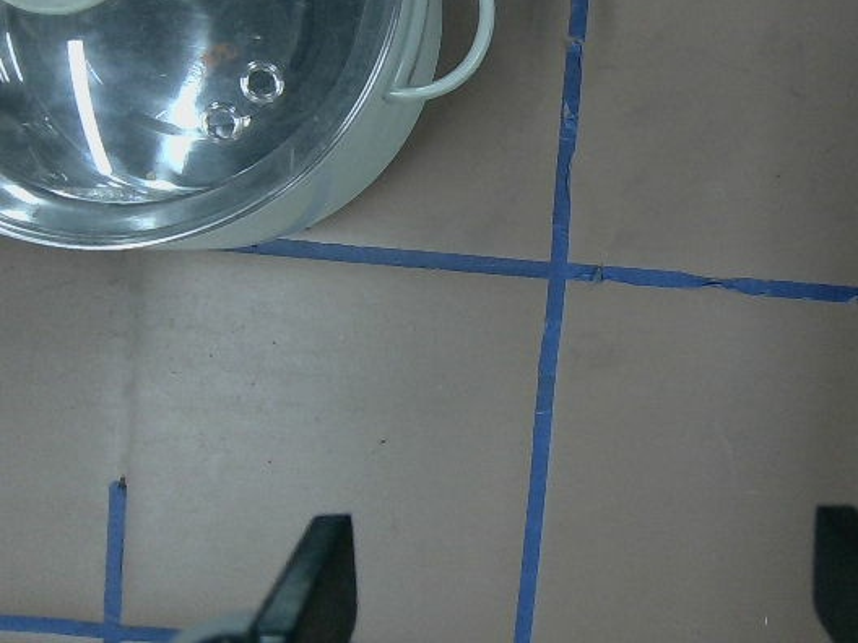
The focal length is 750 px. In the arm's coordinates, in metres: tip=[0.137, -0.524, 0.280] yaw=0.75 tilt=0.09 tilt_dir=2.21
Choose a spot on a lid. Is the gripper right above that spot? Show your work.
Lid: pixel (200, 10)
Going straight down, the gripper lands at: (541, 353)
Offset right in the image ≈ -0.154 m
Offset up in the image ≈ 0.171 m
Image right, in the arm's axes = (cos(yaw), sin(yaw)) = (cos(0.75), sin(0.75)) = (0.732, 0.682)
Image up, in the arm's axes = (-sin(yaw), cos(yaw)) = (-0.682, 0.732)
Move = offset right * image right + offset up * image up = -0.154 * (0.732, 0.682) + 0.171 * (-0.682, 0.732) = (-0.229, 0.020) m
Goal = tip + move = (0.137, -0.524) + (-0.229, 0.020) = (-0.092, -0.504) m
Distance to move = sqrt((-0.229)^2 + 0.020^2) = 0.230 m
Lined up (within 0.02 m)? 0.230 >= 0.02, so no
